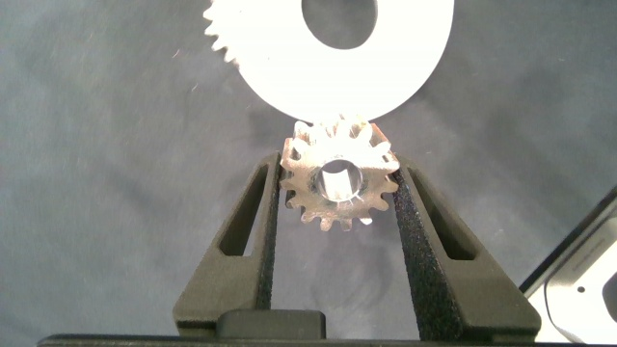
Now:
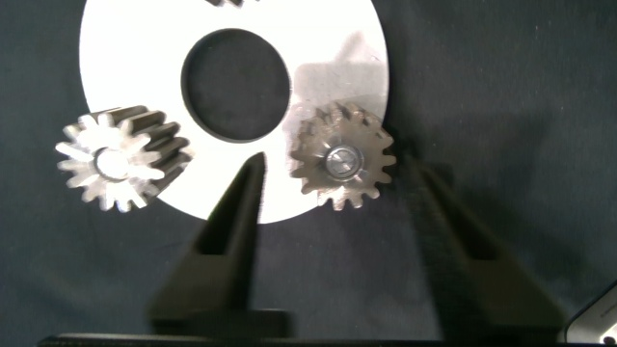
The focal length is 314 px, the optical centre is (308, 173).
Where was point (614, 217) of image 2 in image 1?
[589, 153]
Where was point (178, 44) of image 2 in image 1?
out of view
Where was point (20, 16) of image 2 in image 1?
out of view
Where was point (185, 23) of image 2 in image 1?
out of view
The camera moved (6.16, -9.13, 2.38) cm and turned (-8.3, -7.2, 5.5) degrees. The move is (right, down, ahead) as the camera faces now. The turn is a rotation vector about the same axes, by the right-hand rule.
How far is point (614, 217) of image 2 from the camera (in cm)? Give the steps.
Match in image 1: (589, 153)
Lens distortion: small
With the camera's turn undone = (589, 153) rotated by (8.3, 7.2, -5.5) degrees = (673, 67)
Parallax in y = 67 − 217 = -150 px
Pixels from centre = 67 − 173 = -106 px
Depth = (focal length × move down − pixels from centre × move ahead) ÷ parallax = (314 × (-9.13) − (-106) × 2.38) ÷ (-150) = (-2866.82 − (-252.28)) ÷ (-150) = -2614.54 ÷ (-150) = 17.4 cm
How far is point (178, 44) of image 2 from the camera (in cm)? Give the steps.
Match in image 1: out of view, so can't triangulate
Estimated depth ≈ 14.2 cm
